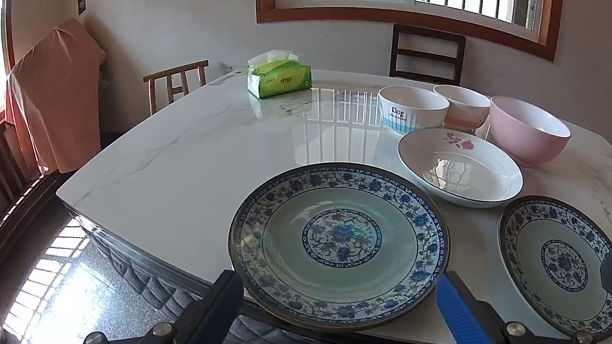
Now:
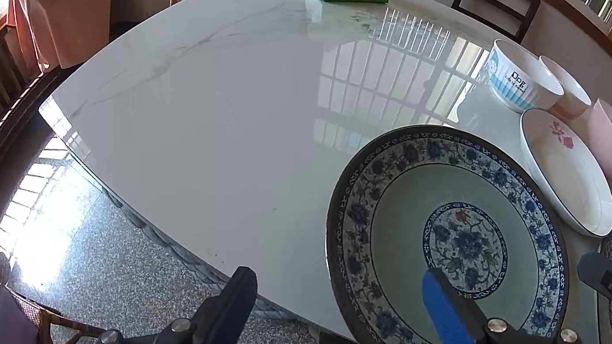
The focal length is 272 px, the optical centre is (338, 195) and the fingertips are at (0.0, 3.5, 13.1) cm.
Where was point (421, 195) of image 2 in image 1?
[304, 209]
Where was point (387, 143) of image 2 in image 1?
[277, 181]
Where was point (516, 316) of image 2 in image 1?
[393, 277]
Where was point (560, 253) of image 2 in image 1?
[438, 223]
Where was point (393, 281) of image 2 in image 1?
[277, 259]
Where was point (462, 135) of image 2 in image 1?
[339, 165]
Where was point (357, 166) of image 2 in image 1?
[254, 197]
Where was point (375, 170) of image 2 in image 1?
[268, 198]
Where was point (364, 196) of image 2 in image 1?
[259, 213]
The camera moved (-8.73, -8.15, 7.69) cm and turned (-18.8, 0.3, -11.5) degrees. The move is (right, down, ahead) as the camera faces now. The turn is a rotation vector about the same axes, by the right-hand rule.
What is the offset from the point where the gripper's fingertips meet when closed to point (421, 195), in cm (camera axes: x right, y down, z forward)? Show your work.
In image 1: (304, 209)
Lens distortion: small
With the camera's turn undone = (304, 209) rotated by (18.8, -0.3, 11.5) degrees = (308, 111)
Disparity in x = 308 − 421 = -113 px
Pixels from centre = 308 − 338 = -30 px
Depth = (focal length × move right − pixels from centre × move ahead) / disparity = (272 × (-8.73) − (-30) × 7.69) / (-113) = (-2374.56 − (-230.7)) / (-113) = -2143.86 / (-113) = 19.0 cm
Right of the camera = (x − centre x) × depth / focal length = (421 − 338) × 19.0 / 272 = 5.8 cm
Down from the camera = (y − centre y) × depth / focal length = (195 − 195) × 19.0 / 272 = 0.0 cm
From the fingertips = (right, down, depth) − fingertips = (5.8, 0.0, 19.0) − (0.0, 3.5, 13.1) = (5.8, -3.5, 5.9) cm
Between the fingers? no
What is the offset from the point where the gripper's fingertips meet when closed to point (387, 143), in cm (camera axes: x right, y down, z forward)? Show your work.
In image 1: (277, 181)
Lens distortion: small
With the camera's turn undone = (277, 181) rotated by (18.8, -0.3, 11.5) degrees = (284, 73)
Disparity in x = 284 − 387 = -103 px
Pixels from centre = 284 − 338 = -54 px
Depth = (focal length × move right − pixels from centre × move ahead) / disparity = (272 × (-8.73) − (-54) × 7.69) / (-103) = (-2374.56 − (-415.26)) / (-103) = -1959.3 / (-103) = 19.0 cm
Right of the camera ≈ 3.5 cm
Down from the camera ≈ -3.8 cm
From the fingertips = (right, down, depth) − fingertips = (3.5, -3.8, 19.0) − (0.0, 3.5, 13.1) = (3.5, -7.3, 5.9) cm
Between the fingers? no
